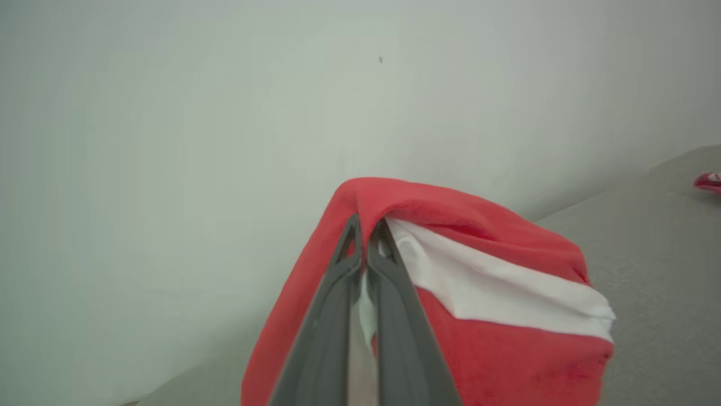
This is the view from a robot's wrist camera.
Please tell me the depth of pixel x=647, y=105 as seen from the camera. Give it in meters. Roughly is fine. 0.50
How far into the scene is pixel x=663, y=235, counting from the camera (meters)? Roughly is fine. 0.32
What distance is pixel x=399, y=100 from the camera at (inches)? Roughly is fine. 14
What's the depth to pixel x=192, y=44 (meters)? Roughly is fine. 0.27
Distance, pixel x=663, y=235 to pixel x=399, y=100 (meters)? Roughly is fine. 0.37
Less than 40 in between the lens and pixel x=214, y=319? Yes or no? yes
